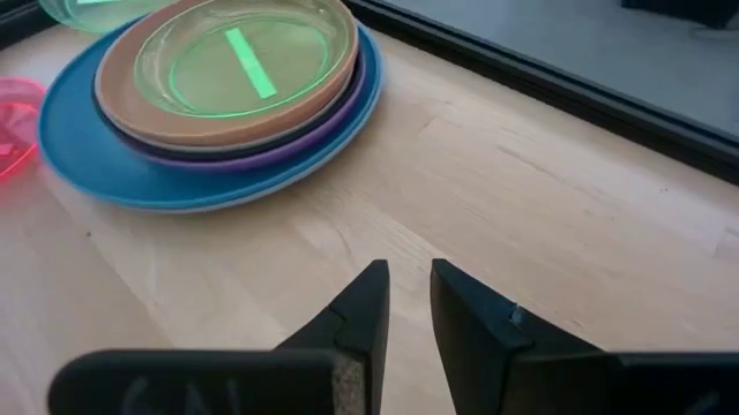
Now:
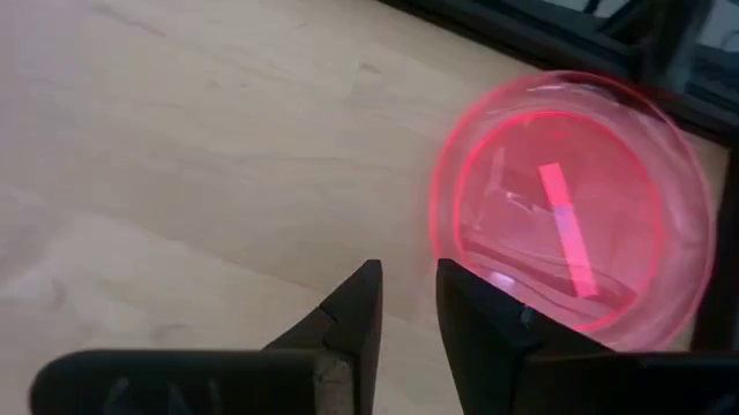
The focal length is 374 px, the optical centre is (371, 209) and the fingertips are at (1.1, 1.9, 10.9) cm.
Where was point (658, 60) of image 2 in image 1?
out of view
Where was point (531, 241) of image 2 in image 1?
out of view
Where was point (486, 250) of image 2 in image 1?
out of view
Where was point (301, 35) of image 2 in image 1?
[664, 196]
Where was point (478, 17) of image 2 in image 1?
out of view
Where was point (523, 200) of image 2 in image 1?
out of view
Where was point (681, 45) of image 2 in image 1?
out of view
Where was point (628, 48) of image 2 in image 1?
out of view
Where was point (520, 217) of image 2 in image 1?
out of view
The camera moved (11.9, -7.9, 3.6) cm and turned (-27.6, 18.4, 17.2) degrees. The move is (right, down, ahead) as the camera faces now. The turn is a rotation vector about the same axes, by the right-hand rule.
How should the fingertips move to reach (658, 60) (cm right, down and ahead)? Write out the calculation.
Same point in image 1: out of view, so can't triangulate
Estimated depth ≈ 18.9 cm
Right of the camera ≈ 14.7 cm
Down from the camera ≈ -7.6 cm
From the fingertips = (right, down, depth) − fingertips = (14.7, -7.6, 18.9) − (1.1, 1.9, 10.9) = (13.6, -9.5, 8.0) cm
Between the fingers? no
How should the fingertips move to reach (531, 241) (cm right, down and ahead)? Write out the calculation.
Same point in image 1: out of view, so can't triangulate
Estimated depth ≈ 19.2 cm
Right of the camera = (x − centre x) × depth ÷ focal length = (531 − 371) × 19.2 ÷ 374 = 8.2 cm
Down from the camera = (y − centre y) × depth ÷ focal length = (241 − 209) × 19.2 ÷ 374 = 1.6 cm
From the fingertips = (right, down, depth) − fingertips = (8.2, 1.6, 19.2) − (1.1, 1.9, 10.9) = (7.1, -0.3, 8.3) cm
Between the fingers? no
